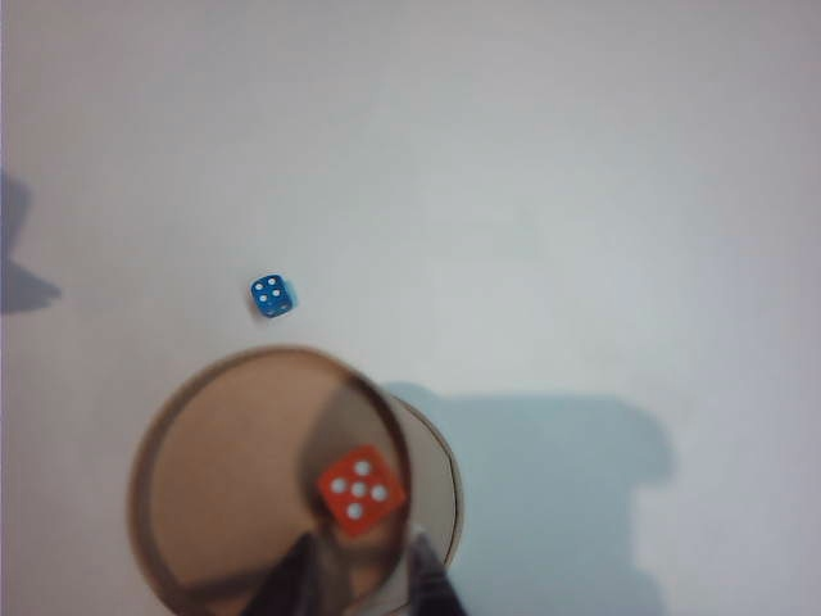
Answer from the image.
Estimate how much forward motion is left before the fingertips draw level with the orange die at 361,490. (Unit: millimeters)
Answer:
approximately 8 mm
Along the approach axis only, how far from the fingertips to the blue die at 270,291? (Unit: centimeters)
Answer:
approximately 11.7 cm
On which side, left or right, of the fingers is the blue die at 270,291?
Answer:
left
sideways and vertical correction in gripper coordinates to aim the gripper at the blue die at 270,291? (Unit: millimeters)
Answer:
46 mm left, 23 mm down
